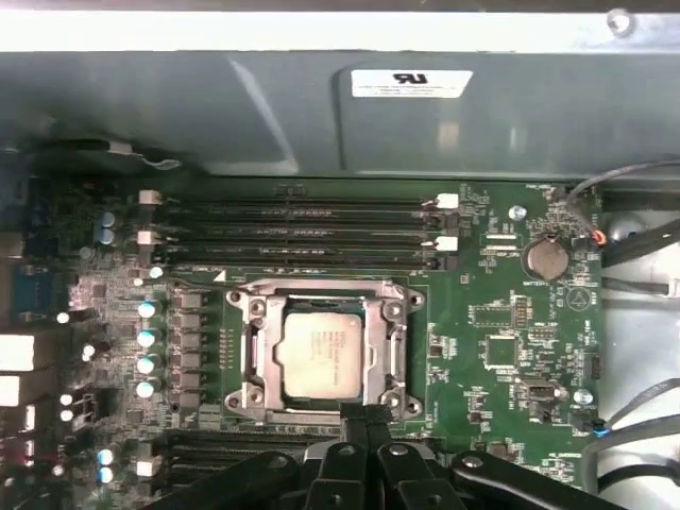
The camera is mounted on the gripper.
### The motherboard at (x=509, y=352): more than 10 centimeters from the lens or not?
Yes.

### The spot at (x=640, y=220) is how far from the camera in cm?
23.4

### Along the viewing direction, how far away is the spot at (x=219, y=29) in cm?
7.5

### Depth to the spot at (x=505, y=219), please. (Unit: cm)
22.3

